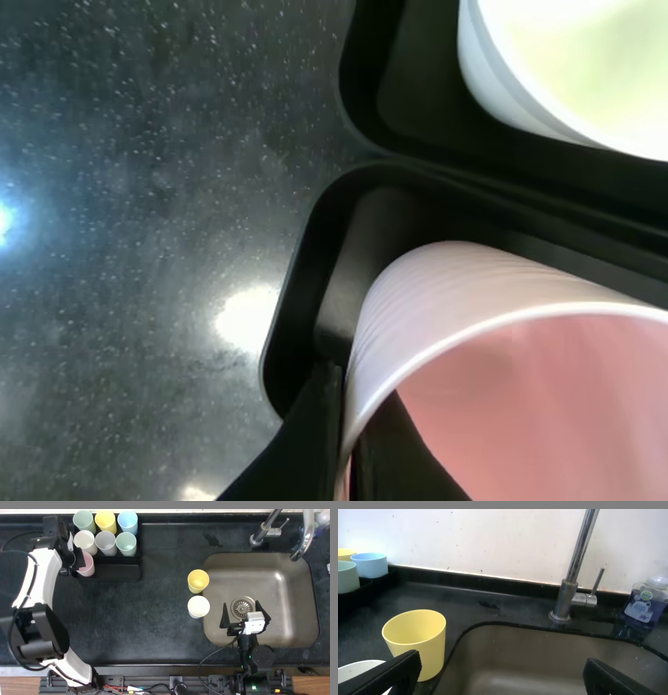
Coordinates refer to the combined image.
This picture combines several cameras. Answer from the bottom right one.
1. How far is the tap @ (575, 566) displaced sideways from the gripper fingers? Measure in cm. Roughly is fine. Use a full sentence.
The TCP must translate sideways to align with the tap @ (575, 566), by 15 cm right.
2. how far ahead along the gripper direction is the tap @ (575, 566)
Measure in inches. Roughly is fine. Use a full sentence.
Moving straight along its axis, the tool tip reaches the level of the tap @ (575, 566) after 11 in.
